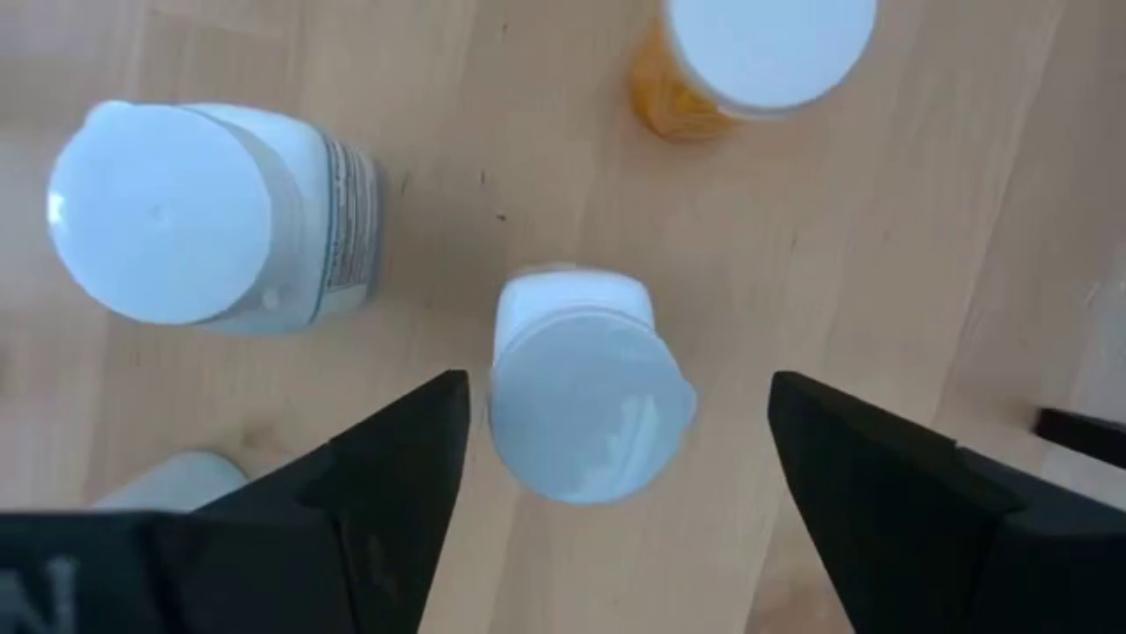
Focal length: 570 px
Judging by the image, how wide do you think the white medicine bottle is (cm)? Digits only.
3.9
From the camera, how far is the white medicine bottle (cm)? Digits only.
10.7
